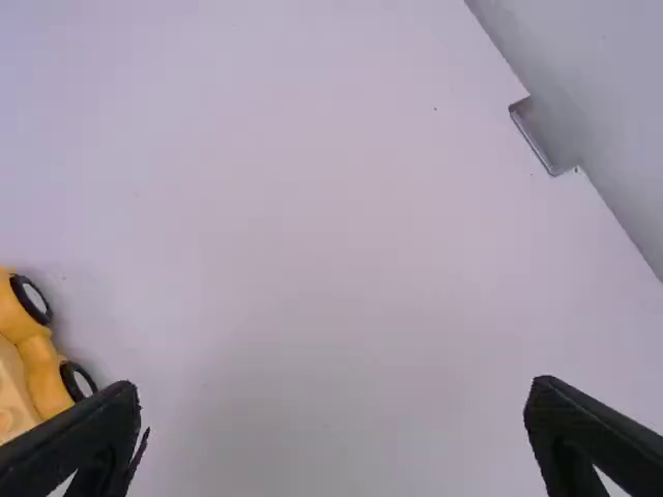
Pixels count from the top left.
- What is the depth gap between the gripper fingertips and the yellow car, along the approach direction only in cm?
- That'd be 5.4 cm.
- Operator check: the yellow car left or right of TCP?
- Left, as far as I can tell.
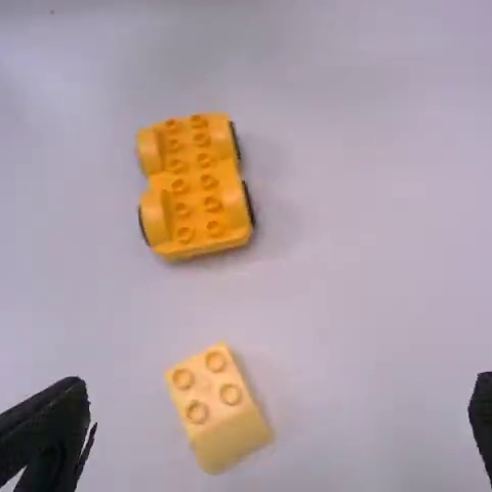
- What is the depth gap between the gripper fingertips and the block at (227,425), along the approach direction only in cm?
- That'd be 5.3 cm.
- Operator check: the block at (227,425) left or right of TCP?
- Left, as far as I can tell.
